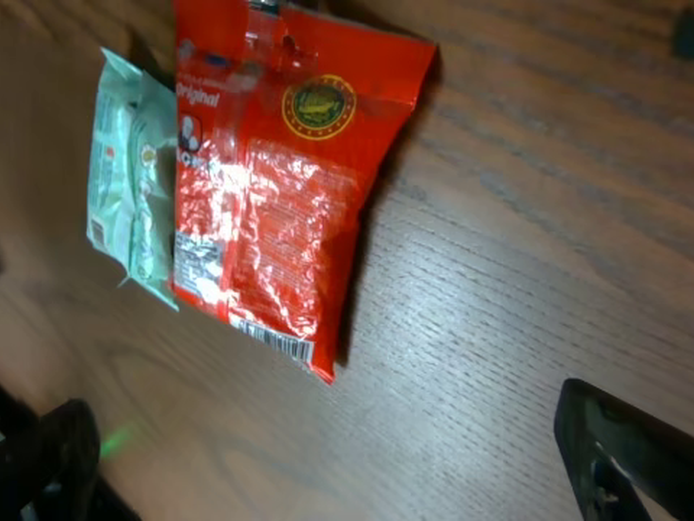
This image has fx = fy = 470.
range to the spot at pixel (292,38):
18.6 centimetres.
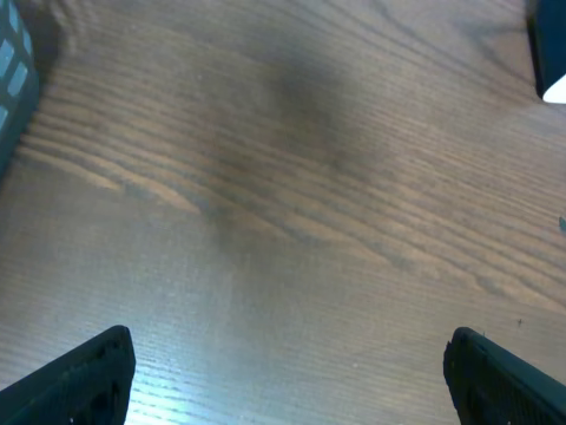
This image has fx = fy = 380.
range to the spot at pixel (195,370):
27.7 centimetres.
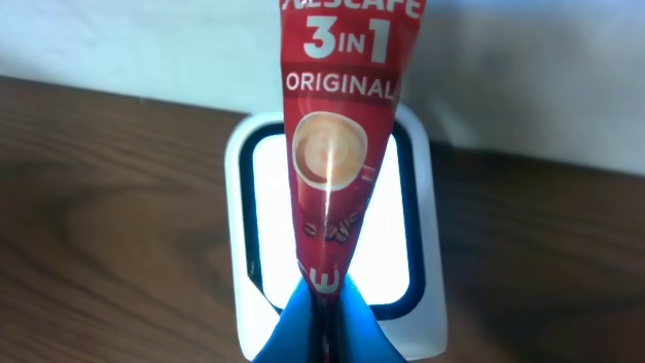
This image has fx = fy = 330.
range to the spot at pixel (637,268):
19.0 centimetres.
